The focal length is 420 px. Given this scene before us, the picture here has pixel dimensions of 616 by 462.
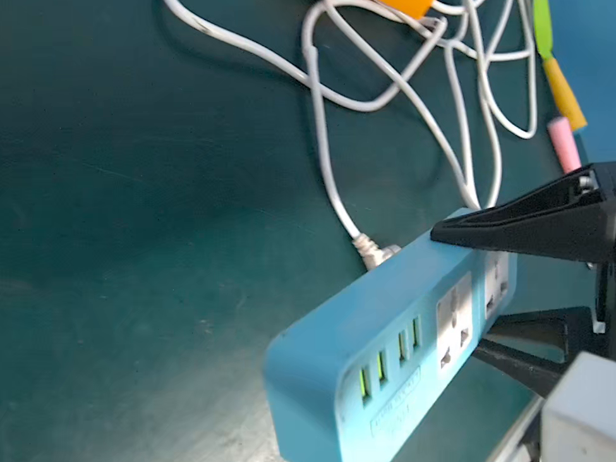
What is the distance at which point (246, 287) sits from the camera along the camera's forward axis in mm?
308

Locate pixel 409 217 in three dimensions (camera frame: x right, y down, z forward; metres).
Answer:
(0.097, -0.011, 0.389)

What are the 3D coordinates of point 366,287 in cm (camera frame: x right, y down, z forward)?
(2.3, 2.1, 16.1)

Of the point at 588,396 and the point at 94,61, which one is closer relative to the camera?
the point at 588,396

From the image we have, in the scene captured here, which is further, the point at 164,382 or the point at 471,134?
the point at 471,134

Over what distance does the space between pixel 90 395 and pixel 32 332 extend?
44mm

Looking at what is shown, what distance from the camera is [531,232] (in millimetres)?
169

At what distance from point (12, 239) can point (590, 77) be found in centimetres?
67.9

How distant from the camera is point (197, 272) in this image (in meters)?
0.293

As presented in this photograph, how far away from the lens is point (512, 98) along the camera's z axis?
1.630 ft

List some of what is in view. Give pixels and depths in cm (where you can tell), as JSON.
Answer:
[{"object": "light-blue plastic power strip", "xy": [359, 369], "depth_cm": 12.7}, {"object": "white cord", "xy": [371, 249]}]

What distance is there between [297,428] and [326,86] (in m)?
0.288

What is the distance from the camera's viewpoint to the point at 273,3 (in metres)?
0.348

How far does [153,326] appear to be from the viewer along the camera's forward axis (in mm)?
276

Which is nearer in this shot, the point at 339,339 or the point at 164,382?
the point at 339,339

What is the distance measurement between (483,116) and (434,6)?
12.1cm

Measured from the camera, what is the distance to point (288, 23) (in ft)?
1.156

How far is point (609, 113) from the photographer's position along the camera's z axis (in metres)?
0.566
